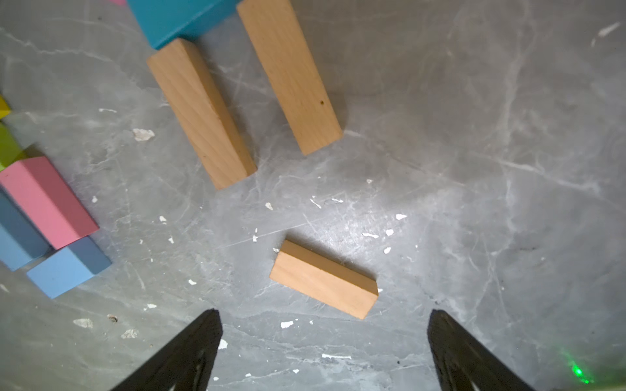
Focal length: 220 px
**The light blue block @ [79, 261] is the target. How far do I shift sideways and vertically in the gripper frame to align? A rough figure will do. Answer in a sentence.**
It's 19 centimetres left and 3 centimetres down in the gripper's frame.

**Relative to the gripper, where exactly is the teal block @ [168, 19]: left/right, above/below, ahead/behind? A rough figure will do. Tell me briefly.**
Travel 8 centimetres left, 11 centimetres up and 8 centimetres forward.

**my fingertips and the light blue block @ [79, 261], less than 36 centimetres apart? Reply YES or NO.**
YES

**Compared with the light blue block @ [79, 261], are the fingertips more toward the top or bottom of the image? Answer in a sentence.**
The fingertips are closer to the bottom edge than the light blue block @ [79, 261].

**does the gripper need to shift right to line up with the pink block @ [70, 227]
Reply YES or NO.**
NO

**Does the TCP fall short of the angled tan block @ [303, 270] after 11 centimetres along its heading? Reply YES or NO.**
NO

